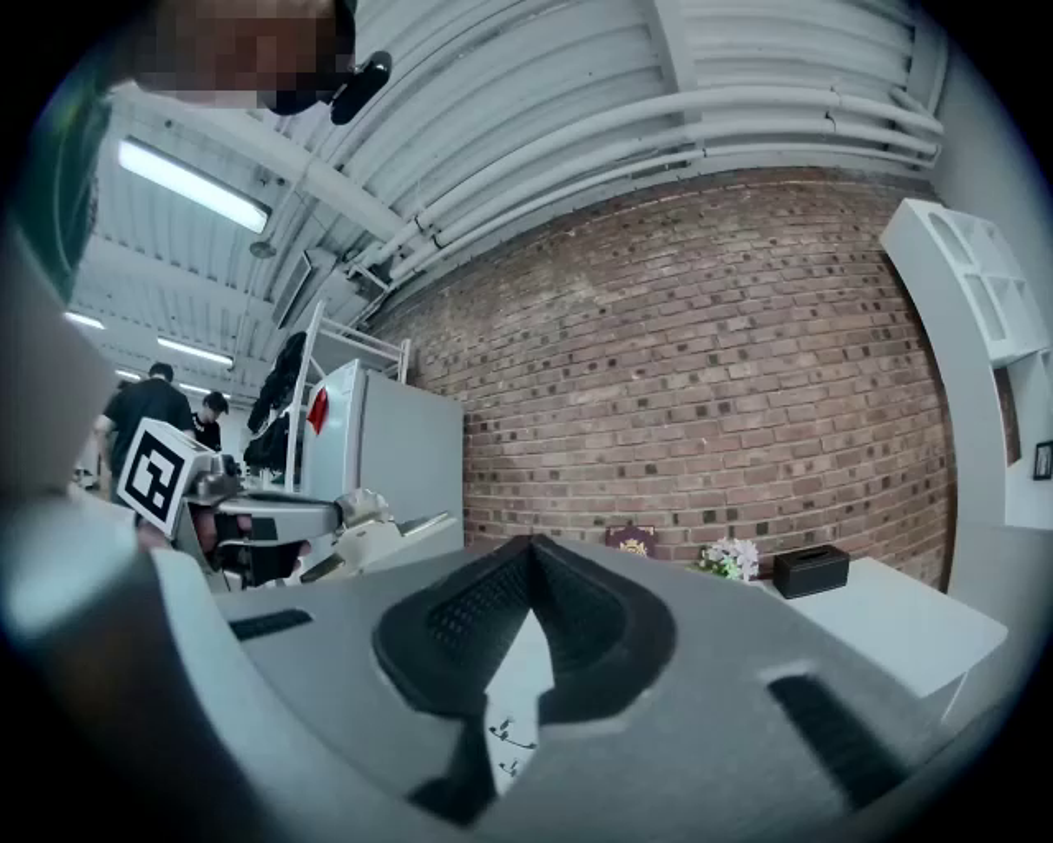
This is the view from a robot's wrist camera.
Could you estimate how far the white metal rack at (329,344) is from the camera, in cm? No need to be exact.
118 cm.

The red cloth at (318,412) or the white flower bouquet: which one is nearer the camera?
The white flower bouquet.

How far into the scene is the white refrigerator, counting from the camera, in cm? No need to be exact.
84 cm.

